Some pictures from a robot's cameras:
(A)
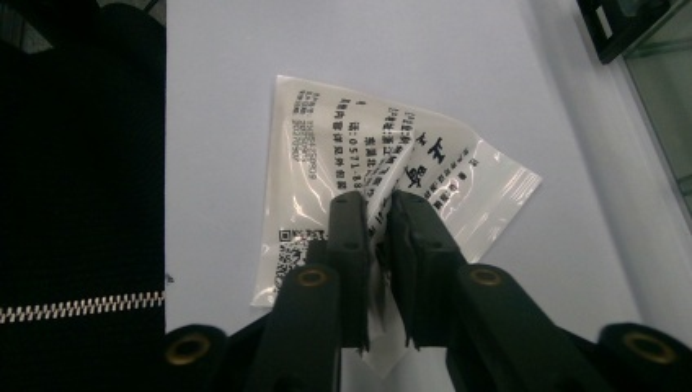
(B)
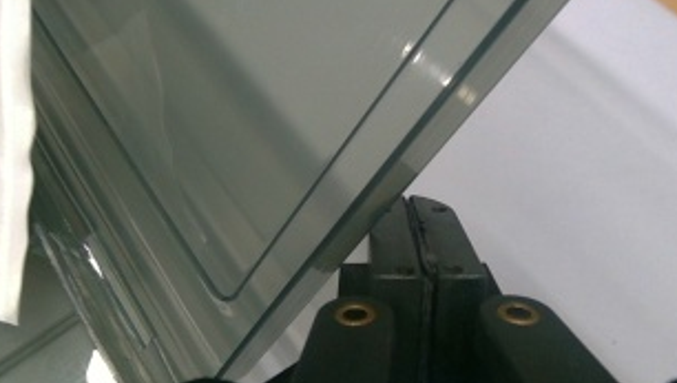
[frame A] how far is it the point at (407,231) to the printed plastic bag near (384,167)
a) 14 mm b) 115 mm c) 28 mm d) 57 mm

c) 28 mm

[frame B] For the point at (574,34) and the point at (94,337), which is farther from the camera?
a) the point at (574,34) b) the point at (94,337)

a) the point at (574,34)

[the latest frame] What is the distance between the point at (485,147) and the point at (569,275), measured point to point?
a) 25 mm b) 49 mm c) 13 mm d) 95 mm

b) 49 mm

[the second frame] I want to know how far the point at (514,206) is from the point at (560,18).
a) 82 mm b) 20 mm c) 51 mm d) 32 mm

a) 82 mm

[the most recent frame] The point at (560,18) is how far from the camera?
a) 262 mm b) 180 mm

b) 180 mm

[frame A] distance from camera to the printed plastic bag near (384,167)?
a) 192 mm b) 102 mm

b) 102 mm

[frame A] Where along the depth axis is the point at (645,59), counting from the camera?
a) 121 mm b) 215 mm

a) 121 mm

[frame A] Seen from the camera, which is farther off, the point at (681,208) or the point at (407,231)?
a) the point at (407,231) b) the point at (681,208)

b) the point at (681,208)

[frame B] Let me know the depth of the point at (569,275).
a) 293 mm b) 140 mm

b) 140 mm

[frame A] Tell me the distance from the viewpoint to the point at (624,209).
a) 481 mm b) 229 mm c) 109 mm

c) 109 mm

